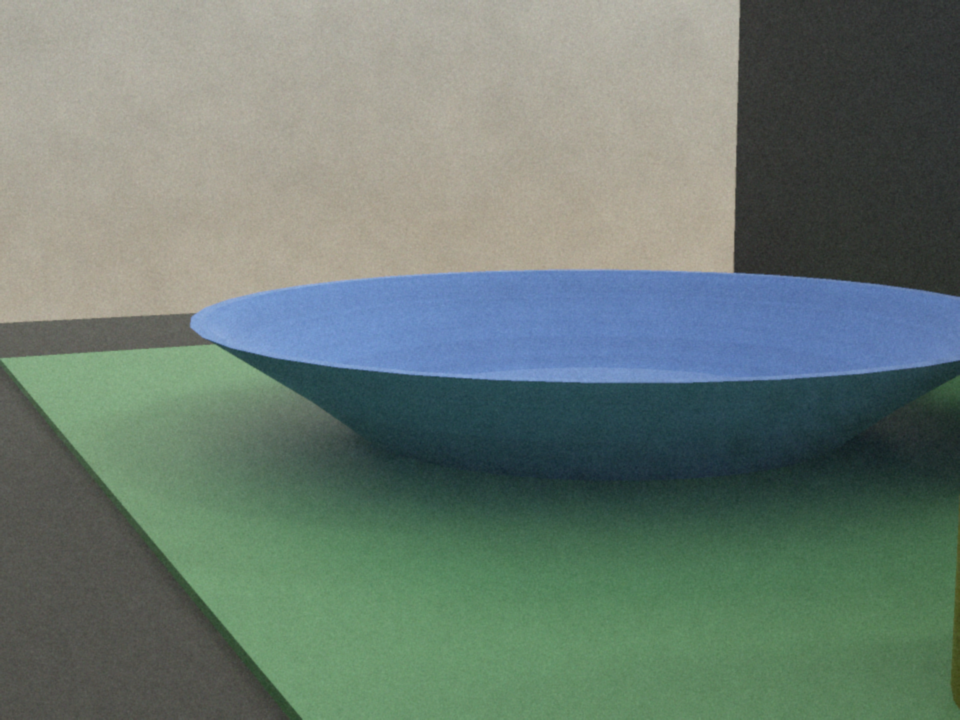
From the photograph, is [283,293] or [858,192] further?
[858,192]

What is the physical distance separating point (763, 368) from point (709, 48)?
0.491 meters

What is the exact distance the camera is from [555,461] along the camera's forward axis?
278 millimetres

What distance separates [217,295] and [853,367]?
0.452 m

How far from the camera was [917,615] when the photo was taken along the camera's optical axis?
0.682 ft

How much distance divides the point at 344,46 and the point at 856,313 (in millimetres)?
436

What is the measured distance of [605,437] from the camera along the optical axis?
0.267 m

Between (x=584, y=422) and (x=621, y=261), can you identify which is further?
(x=621, y=261)

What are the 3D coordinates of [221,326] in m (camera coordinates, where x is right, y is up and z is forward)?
(-0.055, 0.007, 0.325)

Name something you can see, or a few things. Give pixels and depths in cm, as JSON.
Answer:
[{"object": "plate", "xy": [598, 345], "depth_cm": 39.1}]

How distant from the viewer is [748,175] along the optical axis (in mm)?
556

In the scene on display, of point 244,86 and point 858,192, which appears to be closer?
point 858,192

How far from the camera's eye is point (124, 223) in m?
0.726

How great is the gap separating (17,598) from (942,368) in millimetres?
157

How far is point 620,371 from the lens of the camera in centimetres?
37.7

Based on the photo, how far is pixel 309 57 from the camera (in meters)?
0.746

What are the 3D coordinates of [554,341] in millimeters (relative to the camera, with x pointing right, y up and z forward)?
(19, 5, 392)

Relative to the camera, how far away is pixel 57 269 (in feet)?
2.355
